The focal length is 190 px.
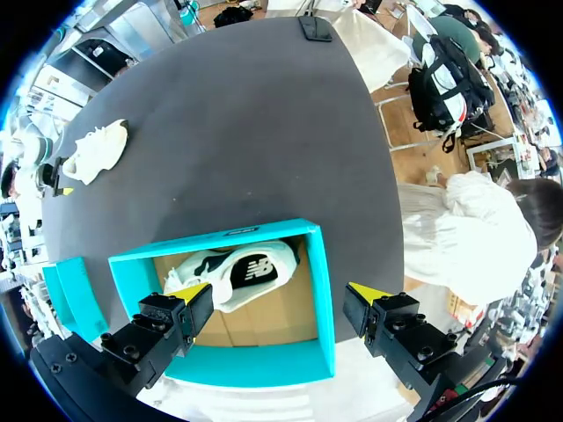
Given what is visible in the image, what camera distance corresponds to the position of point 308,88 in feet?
1.16

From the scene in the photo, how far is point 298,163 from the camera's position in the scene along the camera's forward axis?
36.1 centimetres

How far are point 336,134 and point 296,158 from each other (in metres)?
0.11

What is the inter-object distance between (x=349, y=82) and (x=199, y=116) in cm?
37.4

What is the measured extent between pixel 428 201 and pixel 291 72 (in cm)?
63.4

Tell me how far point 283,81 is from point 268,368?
0.64 metres

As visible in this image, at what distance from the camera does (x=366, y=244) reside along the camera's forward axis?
370 mm

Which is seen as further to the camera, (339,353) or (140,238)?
(339,353)

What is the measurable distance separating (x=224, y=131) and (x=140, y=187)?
250mm

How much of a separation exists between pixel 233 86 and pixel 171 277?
0.43m

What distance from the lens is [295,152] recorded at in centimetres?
36.0

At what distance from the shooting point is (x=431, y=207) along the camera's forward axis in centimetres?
50.2

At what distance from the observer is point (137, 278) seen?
0.956 ft

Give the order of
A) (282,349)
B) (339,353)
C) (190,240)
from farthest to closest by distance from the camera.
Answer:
(339,353)
(282,349)
(190,240)

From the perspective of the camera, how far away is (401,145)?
111.4cm

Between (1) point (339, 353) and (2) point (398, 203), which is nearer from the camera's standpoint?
(2) point (398, 203)

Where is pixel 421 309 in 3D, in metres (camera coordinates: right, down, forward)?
(1.291, 0.854, 1.163)

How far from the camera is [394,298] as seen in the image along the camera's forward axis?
0.240ft

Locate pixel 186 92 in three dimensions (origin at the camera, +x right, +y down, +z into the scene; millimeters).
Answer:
(-234, -309, 351)

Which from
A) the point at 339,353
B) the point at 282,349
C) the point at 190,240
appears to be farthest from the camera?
the point at 339,353

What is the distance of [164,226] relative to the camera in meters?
0.36

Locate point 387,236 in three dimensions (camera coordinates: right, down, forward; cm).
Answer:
(24.3, 4.7, 36.9)
